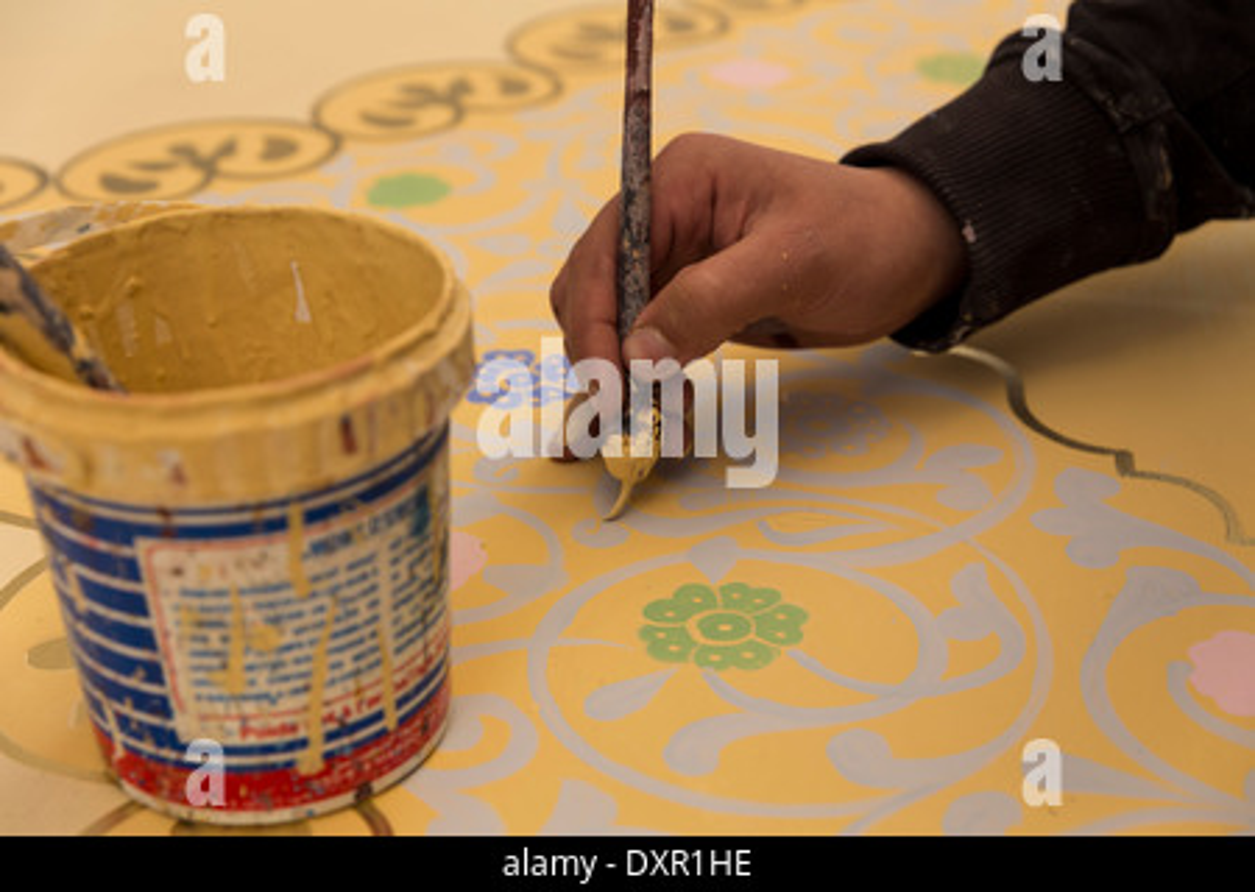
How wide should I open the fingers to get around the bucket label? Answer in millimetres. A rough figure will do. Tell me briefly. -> My estimate is 105 mm.
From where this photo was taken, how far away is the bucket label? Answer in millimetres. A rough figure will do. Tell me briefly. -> 591 mm from the camera.
